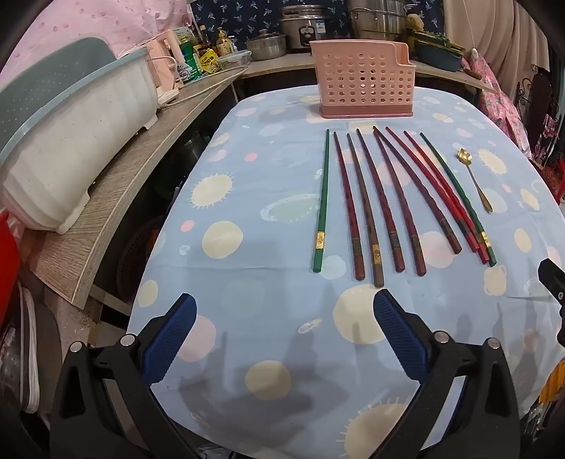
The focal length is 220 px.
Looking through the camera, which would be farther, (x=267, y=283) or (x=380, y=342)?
(x=267, y=283)

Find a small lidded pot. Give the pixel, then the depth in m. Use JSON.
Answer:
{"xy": [265, 43], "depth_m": 0.691}

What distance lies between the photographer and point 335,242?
0.20m

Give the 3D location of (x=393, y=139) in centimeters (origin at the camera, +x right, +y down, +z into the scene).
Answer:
(17.0, -13.7, 28.4)

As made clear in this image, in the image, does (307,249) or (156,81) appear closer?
(307,249)

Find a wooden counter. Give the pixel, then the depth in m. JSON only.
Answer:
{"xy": [116, 198], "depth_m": 0.223}

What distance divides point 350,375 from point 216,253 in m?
0.17

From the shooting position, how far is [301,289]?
0.598ft

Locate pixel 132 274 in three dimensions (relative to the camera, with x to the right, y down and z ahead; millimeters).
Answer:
(-415, 125, 486)

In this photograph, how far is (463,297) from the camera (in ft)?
0.46

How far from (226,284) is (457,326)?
8.57 inches

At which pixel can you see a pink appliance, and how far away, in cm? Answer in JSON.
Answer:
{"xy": [166, 60], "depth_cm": 49.2}

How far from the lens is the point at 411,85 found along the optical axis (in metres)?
0.28

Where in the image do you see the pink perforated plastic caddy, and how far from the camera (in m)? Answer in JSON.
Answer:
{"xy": [364, 79], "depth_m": 0.289}

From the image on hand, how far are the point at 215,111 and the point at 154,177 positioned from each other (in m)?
0.30

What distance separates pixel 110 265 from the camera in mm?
471

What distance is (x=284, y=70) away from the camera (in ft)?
1.99

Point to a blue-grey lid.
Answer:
[65, 70]

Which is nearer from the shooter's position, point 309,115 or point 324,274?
point 324,274

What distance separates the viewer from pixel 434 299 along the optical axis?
0.484ft

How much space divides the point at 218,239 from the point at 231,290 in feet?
0.21

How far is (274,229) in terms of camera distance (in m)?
0.23
